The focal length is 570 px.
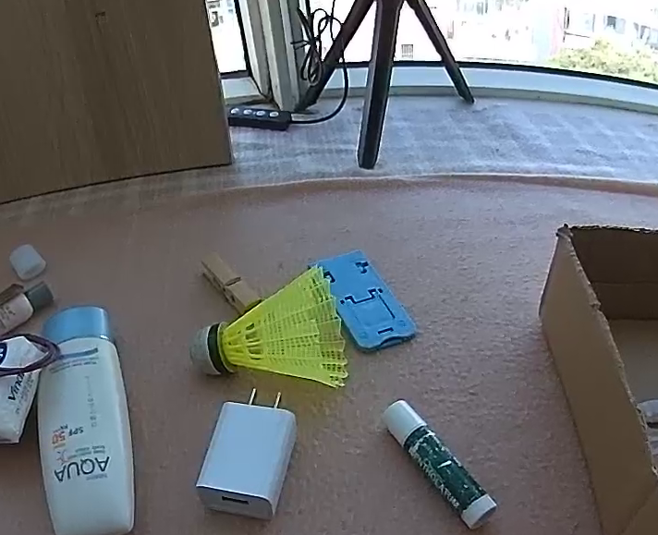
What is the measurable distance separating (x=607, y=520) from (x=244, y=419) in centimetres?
17.4

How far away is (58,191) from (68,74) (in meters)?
0.111

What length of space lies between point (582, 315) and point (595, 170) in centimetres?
27.9

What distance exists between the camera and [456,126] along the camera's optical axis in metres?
0.536

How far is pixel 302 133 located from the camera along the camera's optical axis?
52.3cm

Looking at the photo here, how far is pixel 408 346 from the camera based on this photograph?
311 millimetres

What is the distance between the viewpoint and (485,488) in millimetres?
242

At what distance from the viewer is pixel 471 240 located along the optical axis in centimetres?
38.6

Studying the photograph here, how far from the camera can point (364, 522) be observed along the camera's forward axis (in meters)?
0.230

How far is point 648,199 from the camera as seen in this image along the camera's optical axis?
44.1 centimetres

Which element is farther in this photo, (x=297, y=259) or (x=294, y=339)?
(x=297, y=259)

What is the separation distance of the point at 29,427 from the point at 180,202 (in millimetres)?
216

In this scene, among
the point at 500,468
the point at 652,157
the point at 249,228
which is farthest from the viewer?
the point at 652,157

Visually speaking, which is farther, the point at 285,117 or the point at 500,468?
the point at 285,117

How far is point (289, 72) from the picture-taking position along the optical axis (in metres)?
0.536

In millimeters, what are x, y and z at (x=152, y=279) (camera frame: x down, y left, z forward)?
(6, 115, 361)

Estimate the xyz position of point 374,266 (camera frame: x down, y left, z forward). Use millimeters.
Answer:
(-1, -29, 363)

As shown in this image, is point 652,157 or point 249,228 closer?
point 249,228

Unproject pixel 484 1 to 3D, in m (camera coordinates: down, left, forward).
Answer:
(-0.300, -0.182, 0.570)

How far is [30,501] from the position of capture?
234 millimetres

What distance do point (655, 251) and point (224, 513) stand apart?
27.9cm

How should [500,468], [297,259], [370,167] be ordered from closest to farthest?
[500,468] → [297,259] → [370,167]

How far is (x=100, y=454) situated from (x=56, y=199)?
1.004 feet
